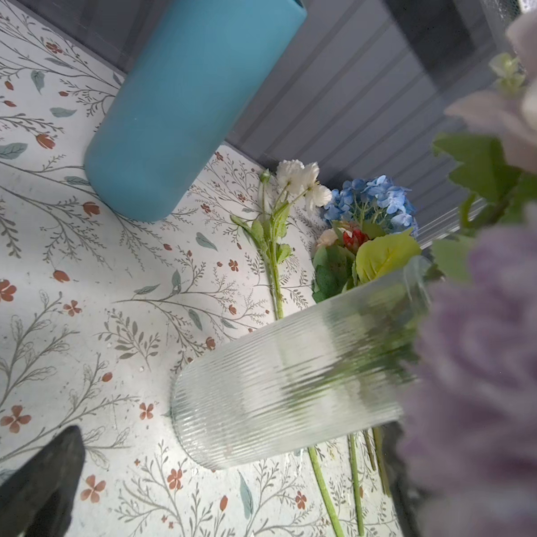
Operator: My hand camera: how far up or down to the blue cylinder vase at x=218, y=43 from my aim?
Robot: up: 12.2cm
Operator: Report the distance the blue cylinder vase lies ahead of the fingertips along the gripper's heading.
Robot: ~17.2cm
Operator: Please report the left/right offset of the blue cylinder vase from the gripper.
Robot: left: 0.6cm
